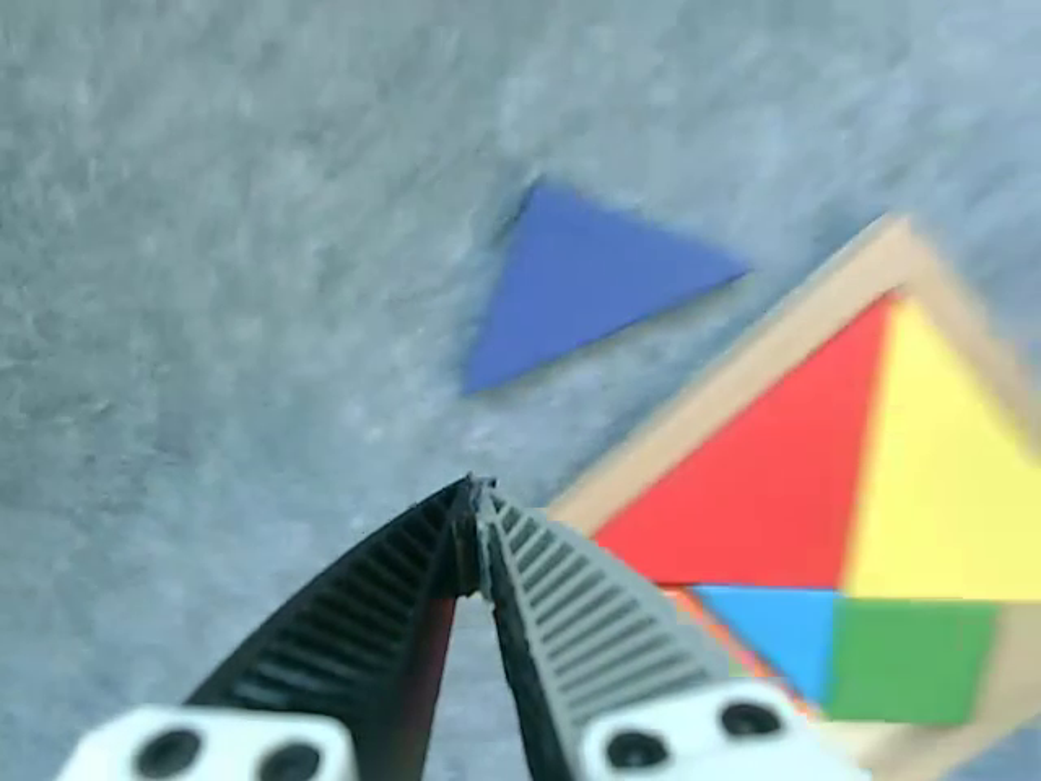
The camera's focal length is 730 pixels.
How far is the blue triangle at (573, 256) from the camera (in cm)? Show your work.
Physical span ≈ 3.6 cm
Edges: (540, 180), (608, 335)
Apparent span = sqrt((608 - 540)^2 + (335 - 180)^2) = 169 px
Distance = focal length * physical span / apparent span = 730 * 3.6 / 169 = 15.6 cm
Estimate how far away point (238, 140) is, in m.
0.15
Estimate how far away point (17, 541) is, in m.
0.19
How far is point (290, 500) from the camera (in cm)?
17.9
